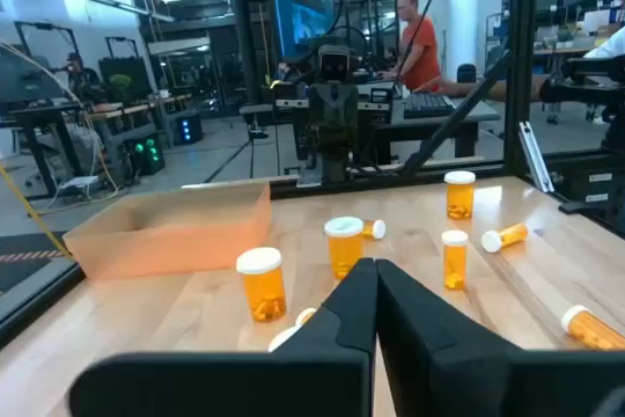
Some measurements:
**To centre the orange tray @ (183, 231) by trimming the frame, which side should I trim, right or left?**
right

**To get rid of the part of the orange tray @ (183, 231) with a single half-width crop, which side should I cut away, left or right?**
left

